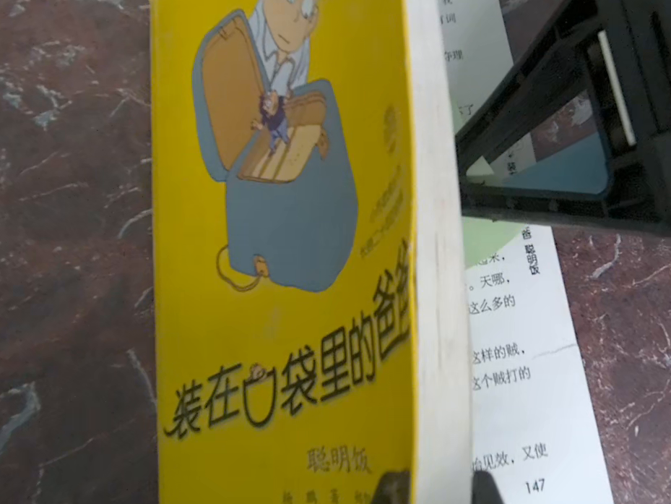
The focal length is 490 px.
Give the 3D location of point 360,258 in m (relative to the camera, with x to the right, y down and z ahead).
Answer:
(0.007, 0.001, 0.116)

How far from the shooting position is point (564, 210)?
0.126 metres

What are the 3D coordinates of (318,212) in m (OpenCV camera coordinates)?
(-0.003, -0.010, 0.134)

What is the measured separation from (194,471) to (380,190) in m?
0.110

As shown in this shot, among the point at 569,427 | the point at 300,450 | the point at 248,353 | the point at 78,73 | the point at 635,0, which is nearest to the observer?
the point at 635,0

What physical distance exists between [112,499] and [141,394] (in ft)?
0.103

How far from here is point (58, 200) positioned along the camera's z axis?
20.9 centimetres

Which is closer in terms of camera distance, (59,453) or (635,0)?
(635,0)

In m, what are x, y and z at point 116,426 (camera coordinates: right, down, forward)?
(-0.072, 0.055, 0.191)

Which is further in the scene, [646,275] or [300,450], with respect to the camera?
[646,275]

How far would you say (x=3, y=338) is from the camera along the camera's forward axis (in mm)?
199

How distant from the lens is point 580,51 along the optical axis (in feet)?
0.381

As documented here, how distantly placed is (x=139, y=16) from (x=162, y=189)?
0.078m

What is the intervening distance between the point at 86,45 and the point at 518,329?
20.9cm

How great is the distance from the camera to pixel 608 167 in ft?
0.366

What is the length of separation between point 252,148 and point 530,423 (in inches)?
5.40

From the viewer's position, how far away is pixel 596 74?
0.115 m

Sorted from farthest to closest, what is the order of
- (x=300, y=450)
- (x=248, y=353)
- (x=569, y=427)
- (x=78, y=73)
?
(x=78, y=73)
(x=569, y=427)
(x=248, y=353)
(x=300, y=450)

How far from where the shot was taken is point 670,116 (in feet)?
0.304

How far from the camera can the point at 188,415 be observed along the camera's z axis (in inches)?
6.92

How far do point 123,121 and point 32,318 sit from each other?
0.076m

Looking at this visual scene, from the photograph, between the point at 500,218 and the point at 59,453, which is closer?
the point at 500,218

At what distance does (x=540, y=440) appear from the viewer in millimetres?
178
